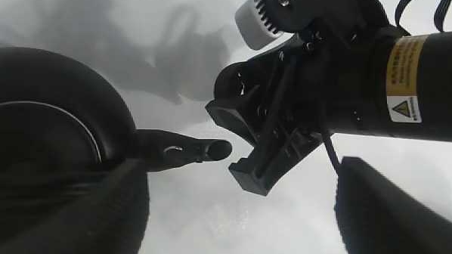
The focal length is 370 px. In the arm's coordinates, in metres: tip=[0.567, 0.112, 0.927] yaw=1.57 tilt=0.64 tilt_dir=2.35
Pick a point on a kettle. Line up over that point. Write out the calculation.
Kettle: at (45, 141)
Going straight down, the gripper lands at: (139, 149)
Offset right in the picture ~ -0.052 m
Offset up in the picture ~ 0.007 m
Picture right, in the arm's axes = (cos(yaw), sin(yaw)) = (cos(1.57), sin(1.57)) = (0.001, 1.000)
Picture up, in the arm's axes = (-sin(yaw), cos(yaw)) = (-1.000, 0.001)
Move = offset right * picture right + offset up * picture up = -0.052 * (0.001, 1.000) + 0.007 * (-1.000, 0.001) = (-0.007, -0.052) m
Goal = tip + move = (0.567, 0.112) + (-0.007, -0.052) = (0.560, 0.060) m
Length of the move = sqrt((-0.007)**2 + (-0.052)**2) = 0.052 m
Lined up to begin with (within 0.02 m)? 0.052 >= 0.02, so no
